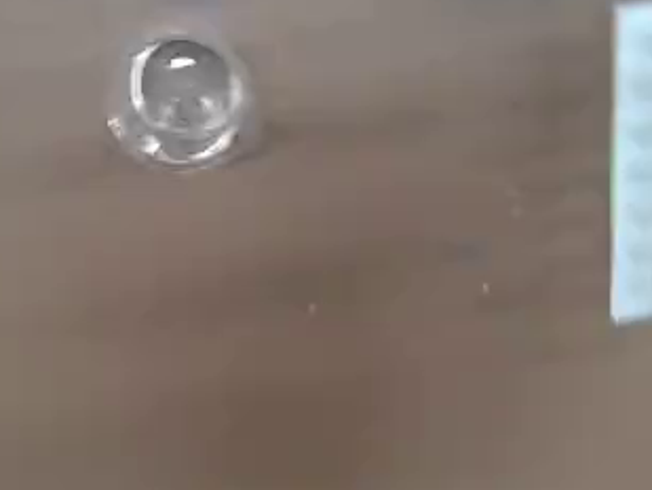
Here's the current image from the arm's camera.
Which sits further from the lens, point (1, 51) or point (621, 415)? Point (621, 415).
If I drew a straight line from point (330, 214) to point (359, 469), how long would it be in cm? 21 cm.
I'd like the distance from the camera to point (258, 281). Use cm. 58 cm.
Find the distance between point (330, 214) and the camera. Use cm. 57 cm.
Estimate the distance from the camera to point (499, 49). Use cm. 56 cm.
Along the viewing direction, how far away is point (359, 469) in cm? 63 cm.
For this image, determine the depth of point (530, 58). Use cm. 56 cm.
